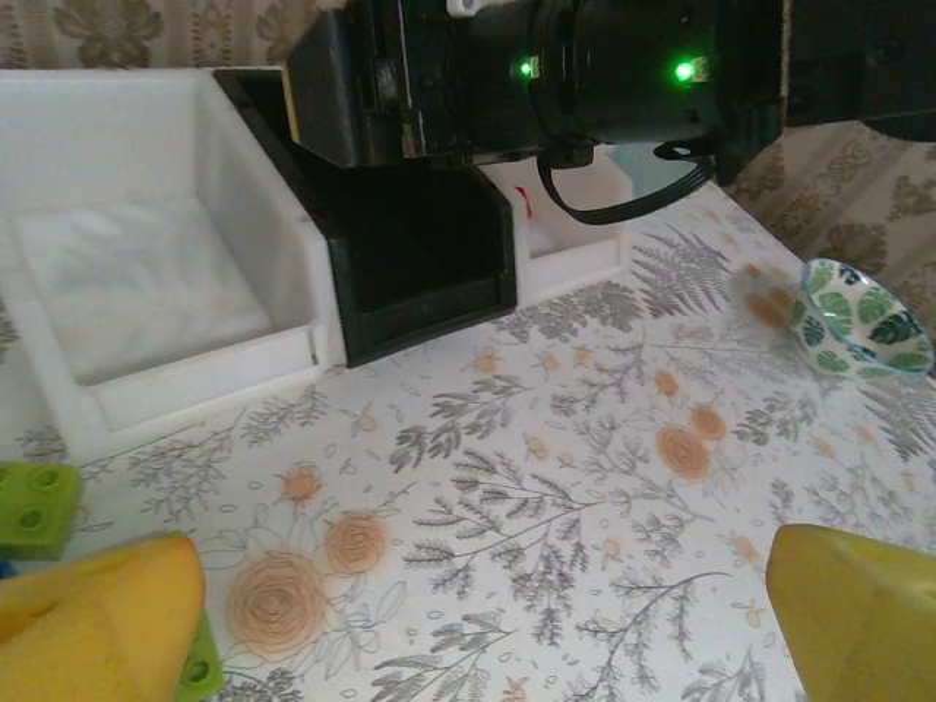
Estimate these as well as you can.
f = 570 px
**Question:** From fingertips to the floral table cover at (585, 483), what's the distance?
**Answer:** 9.8 inches

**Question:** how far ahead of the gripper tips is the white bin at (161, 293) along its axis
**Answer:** 8.7 inches

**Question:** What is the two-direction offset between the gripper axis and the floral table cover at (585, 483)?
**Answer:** 2.5 inches to the right / 5.5 inches down

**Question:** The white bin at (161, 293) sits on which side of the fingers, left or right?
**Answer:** left

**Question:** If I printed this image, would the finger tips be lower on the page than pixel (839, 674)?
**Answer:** no

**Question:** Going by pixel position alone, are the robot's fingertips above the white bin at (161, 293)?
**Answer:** no

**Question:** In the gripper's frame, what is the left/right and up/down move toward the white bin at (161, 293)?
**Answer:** 6.8 inches to the left / 1.3 inches down

